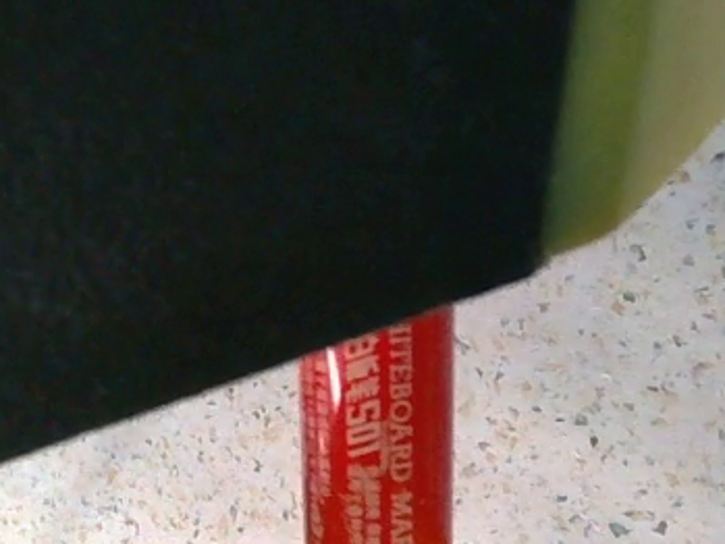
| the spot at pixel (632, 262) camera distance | 19.2 cm |
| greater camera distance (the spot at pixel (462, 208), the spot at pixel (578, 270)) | The spot at pixel (578, 270) |
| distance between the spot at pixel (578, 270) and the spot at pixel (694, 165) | 3.6 cm |
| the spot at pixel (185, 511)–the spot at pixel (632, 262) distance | 16.4 cm |
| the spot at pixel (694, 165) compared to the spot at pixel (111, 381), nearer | The spot at pixel (111, 381) |
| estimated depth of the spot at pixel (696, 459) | 18.1 cm |
